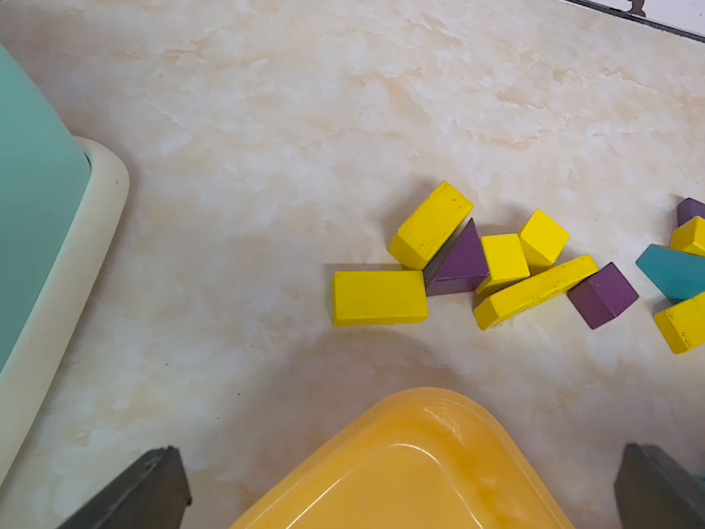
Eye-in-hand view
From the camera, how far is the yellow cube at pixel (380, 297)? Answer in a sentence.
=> Seen from the camera, the yellow cube at pixel (380, 297) lies at a depth of 30.5 cm.
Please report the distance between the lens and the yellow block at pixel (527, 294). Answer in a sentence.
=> As far as I can tell, the yellow block at pixel (527, 294) is 31.6 cm from the camera.
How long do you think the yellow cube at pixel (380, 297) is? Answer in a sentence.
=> Along its longest axis, the yellow cube at pixel (380, 297) measures 6.0 cm.
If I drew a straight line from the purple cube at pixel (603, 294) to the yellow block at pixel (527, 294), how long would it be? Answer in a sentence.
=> From the purple cube at pixel (603, 294) to the yellow block at pixel (527, 294) it is 5.9 cm.
